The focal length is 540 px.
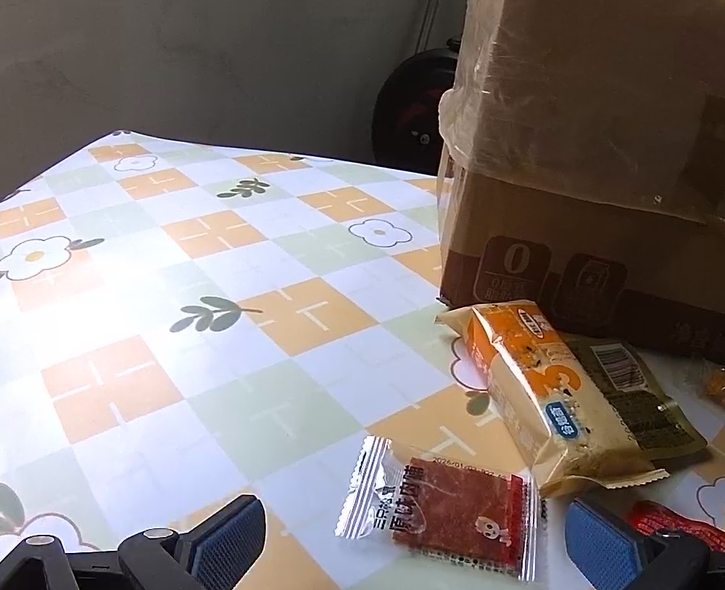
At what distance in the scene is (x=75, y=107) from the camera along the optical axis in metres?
0.898

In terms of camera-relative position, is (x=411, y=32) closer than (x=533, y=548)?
No

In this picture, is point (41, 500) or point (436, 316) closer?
point (41, 500)

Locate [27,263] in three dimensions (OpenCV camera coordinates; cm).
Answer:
(-21.2, -2.7, 29.7)

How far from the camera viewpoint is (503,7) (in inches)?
8.33

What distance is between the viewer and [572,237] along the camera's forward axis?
260mm

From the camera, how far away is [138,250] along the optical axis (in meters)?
0.318

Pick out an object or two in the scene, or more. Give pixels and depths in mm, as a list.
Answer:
- red jerky sachet [452, 517]: 182 mm

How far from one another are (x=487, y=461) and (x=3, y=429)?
20.8cm

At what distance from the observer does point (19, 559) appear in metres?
0.076

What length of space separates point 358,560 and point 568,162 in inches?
7.67

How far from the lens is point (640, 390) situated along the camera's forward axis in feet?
0.835

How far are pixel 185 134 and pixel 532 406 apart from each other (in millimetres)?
1109

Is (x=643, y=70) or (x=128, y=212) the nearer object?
(x=643, y=70)

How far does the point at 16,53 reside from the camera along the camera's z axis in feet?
2.474

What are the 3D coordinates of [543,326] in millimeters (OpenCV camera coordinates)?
(84, 13, 244)

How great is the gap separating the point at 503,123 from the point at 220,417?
0.585ft

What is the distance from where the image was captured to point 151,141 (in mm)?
503
